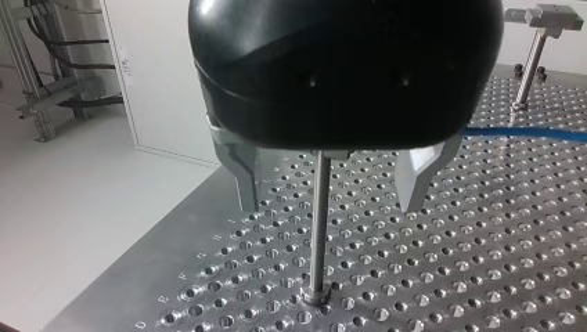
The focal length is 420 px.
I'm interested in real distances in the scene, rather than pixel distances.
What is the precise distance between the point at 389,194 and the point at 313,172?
7.2 cm

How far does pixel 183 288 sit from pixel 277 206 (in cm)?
10.2

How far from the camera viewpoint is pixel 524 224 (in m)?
0.320

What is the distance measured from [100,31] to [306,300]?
1.875 m

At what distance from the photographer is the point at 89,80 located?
6.179 ft

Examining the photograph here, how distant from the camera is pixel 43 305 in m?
1.105

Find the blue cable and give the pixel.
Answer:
[529,132]

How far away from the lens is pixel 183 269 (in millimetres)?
276

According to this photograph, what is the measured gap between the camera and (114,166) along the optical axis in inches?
65.11

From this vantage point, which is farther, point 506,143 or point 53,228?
point 53,228

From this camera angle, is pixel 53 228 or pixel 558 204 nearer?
pixel 558 204

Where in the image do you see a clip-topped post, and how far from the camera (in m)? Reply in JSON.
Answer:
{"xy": [546, 20], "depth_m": 0.403}

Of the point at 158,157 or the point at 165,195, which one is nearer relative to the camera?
the point at 165,195

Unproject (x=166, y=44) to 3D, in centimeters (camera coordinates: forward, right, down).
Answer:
(141.8, -43.7, -43.8)

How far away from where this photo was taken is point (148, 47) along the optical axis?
4.768 feet

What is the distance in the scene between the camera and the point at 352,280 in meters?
0.275

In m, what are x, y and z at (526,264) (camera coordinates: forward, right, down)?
(0.290, 0.158, 0.062)

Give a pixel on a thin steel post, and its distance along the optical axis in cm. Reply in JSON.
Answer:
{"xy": [319, 228], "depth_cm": 22.6}

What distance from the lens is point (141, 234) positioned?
1333 millimetres

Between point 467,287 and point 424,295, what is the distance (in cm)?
3.0
